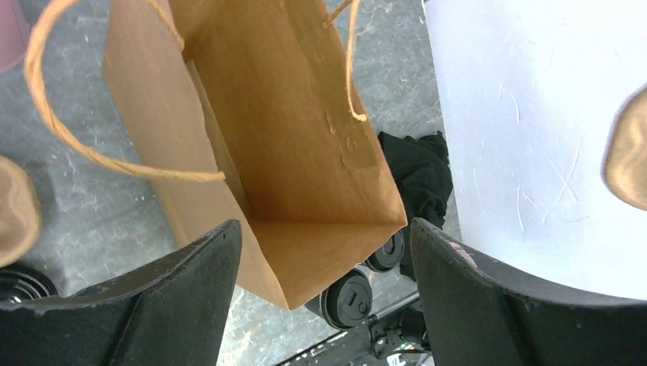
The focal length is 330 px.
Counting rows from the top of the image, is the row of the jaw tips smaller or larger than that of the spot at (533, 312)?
smaller
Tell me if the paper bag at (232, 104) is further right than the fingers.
nope
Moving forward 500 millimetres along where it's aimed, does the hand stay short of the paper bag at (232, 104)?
nope
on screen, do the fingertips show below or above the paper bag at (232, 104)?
below
